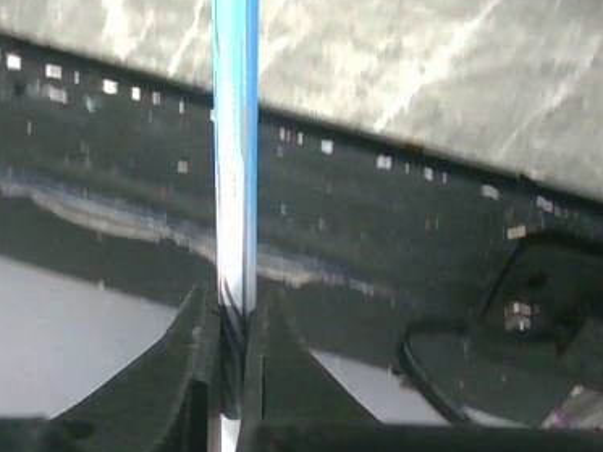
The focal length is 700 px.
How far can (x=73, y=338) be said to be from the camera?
37.0 cm

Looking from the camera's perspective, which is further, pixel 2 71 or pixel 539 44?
pixel 2 71

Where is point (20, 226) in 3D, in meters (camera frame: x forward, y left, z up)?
(0.313, 0.128, 0.000)

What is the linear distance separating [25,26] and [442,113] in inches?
5.90

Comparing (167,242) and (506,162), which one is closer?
(506,162)

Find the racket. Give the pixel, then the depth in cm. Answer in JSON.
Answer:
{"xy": [235, 66], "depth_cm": 10.4}

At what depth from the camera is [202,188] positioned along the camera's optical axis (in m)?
0.277

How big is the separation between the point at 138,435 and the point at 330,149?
7.40 inches

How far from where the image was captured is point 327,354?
326mm

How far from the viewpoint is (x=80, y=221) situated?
0.984 feet

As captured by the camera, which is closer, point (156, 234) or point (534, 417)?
point (156, 234)

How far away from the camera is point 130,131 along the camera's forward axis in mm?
266

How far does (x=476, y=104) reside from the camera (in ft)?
0.743

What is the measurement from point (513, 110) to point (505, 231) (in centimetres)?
5.1

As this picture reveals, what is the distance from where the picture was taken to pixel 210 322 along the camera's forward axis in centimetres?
11.6

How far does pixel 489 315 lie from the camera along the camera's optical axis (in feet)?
0.919

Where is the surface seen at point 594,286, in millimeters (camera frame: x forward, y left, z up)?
(257, -105, -22)
